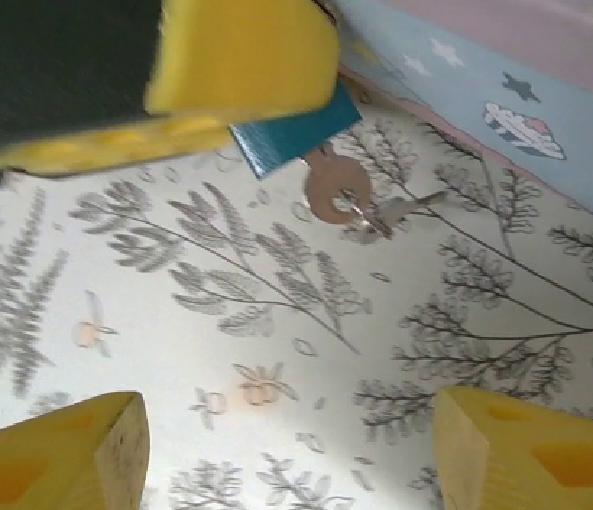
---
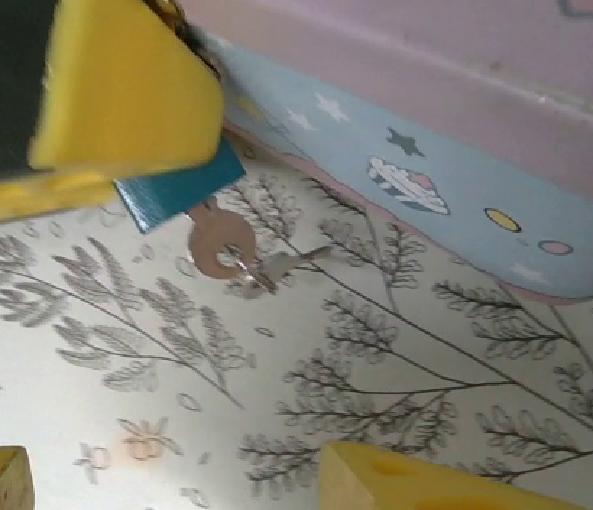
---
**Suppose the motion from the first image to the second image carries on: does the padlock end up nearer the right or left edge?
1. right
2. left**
2.

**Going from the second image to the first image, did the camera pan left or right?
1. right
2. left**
2.

